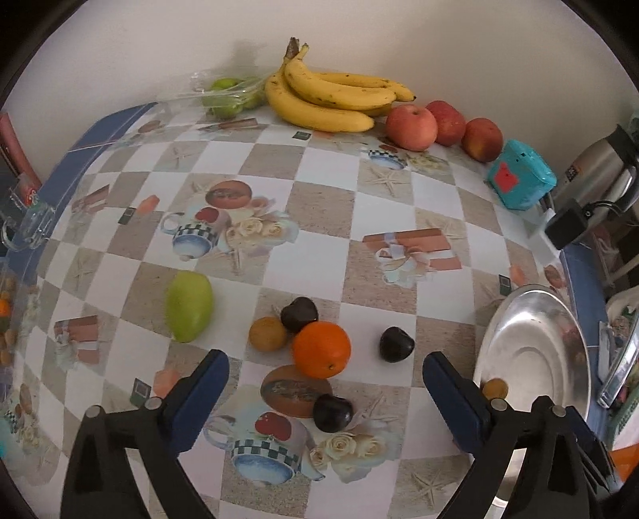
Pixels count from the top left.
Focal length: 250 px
### Quick one: depth of the orange located at (x=321, y=349)?
A) 0.230 m
B) 0.147 m
B

### How long would a straight line from the table located at (x=319, y=255) to the orange located at (x=321, y=349) be?
A) 0.197 m
B) 0.043 m
C) 0.422 m
D) 0.092 m
D

### Quick one: depth of the table located at (x=319, y=255)?
A) 0.213 m
B) 0.102 m
A

### How much is the distance from pixel (x=287, y=218) to pixel (x=430, y=275)?
A) 0.073 m
B) 0.145 m
B

